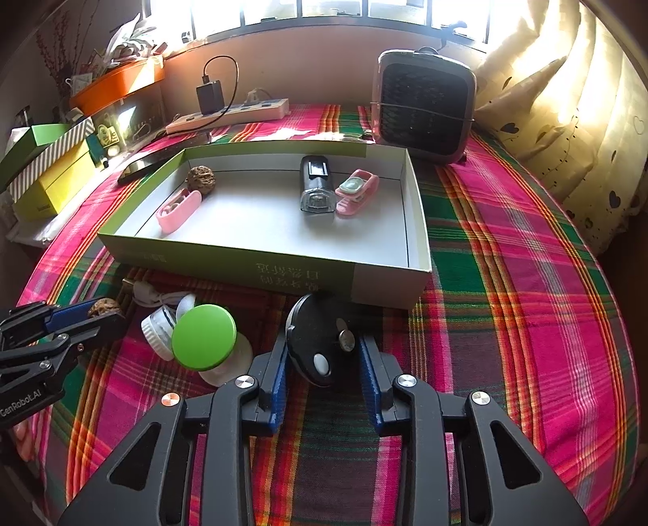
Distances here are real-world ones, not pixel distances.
distance from pixel (465, 254) to pixel (293, 291) is roughly 0.13 m
The difference in camera distance, pixel (221, 177) minus pixel (339, 314), is 0.12 m.
Seen from the camera, pixel (166, 100) lies at a depth of 0.46 m.
Pixel (339, 314) lies at a distance from pixel (221, 177) of about 0.20 m.
Seen from the camera, pixel (293, 291) lies at a depth of 0.14 m.
The distance from the camera to pixel (465, 254) is 0.16 m.
